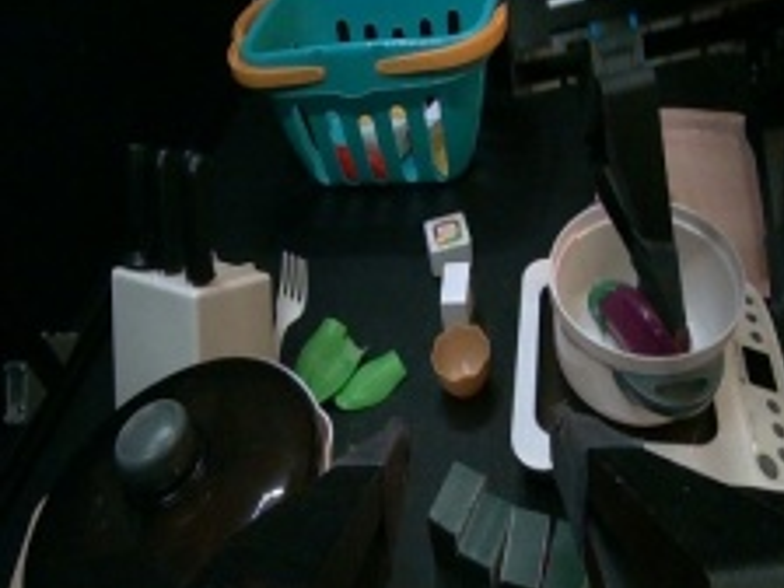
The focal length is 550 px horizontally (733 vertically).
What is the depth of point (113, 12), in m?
0.531
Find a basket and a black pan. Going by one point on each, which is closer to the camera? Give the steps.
Basket: pixel (365, 57), depth ≈ 46.4 cm
Black pan: pixel (159, 477), depth ≈ 18.8 cm
Comparison: 18.8 < 46.4
Closer to the camera: black pan
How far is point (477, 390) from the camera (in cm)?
40.3
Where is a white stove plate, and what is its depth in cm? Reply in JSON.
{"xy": [750, 425], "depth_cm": 32.9}
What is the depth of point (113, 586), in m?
0.180
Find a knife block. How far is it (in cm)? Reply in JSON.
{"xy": [176, 302], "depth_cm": 30.3}
